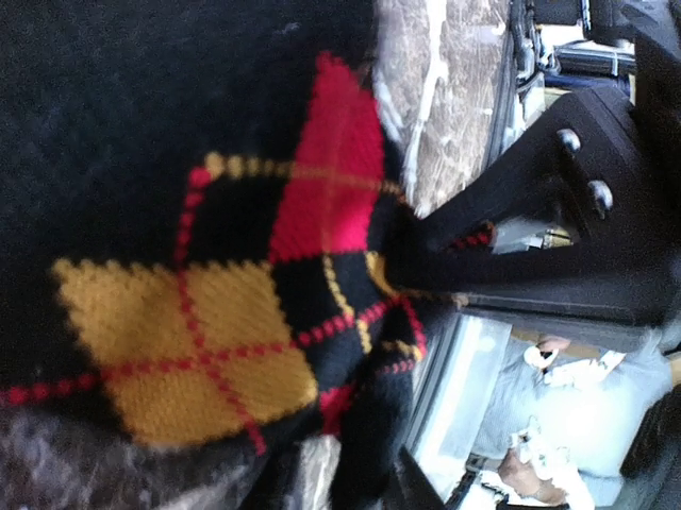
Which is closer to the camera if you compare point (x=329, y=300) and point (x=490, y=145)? point (x=329, y=300)
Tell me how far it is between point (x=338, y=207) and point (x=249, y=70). around 1.6 inches
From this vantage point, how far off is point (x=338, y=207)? around 3.5 inches
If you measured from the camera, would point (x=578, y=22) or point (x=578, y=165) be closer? point (x=578, y=165)
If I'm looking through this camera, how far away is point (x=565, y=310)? around 3.2 inches
